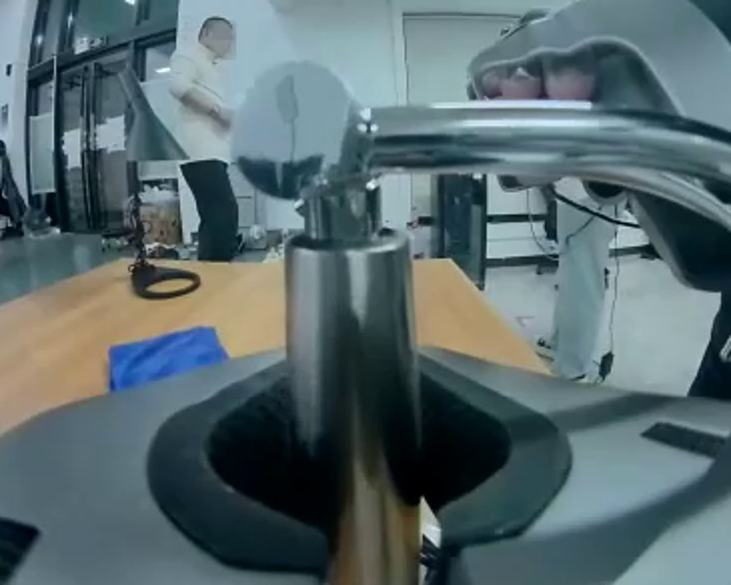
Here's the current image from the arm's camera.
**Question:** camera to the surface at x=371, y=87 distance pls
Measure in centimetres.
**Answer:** 213.9cm

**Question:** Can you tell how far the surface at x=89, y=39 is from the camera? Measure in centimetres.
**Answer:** 200.0cm

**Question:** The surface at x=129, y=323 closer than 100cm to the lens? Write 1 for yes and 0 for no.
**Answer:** 1

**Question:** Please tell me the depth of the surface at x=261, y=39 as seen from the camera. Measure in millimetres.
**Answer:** 1925mm

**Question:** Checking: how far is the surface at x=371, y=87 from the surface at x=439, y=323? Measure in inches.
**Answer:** 95.9in

